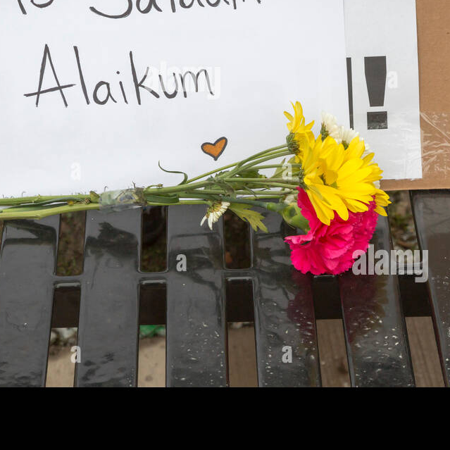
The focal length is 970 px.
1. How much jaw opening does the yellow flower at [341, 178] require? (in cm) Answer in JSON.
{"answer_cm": 5.9}
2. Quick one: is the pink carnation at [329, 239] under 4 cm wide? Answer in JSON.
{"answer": false}
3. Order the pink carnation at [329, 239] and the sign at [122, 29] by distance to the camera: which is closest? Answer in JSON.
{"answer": "pink carnation"}
